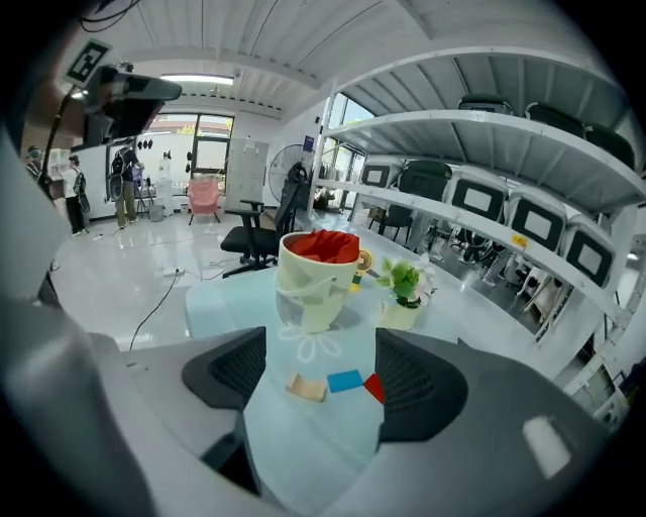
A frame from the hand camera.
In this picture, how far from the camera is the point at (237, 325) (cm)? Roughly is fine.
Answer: 29 centimeters
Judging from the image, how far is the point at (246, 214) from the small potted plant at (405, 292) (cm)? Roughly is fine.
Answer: 100 centimeters
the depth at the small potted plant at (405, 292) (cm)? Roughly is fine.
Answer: 32 centimeters
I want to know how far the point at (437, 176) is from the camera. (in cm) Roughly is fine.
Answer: 62 centimeters
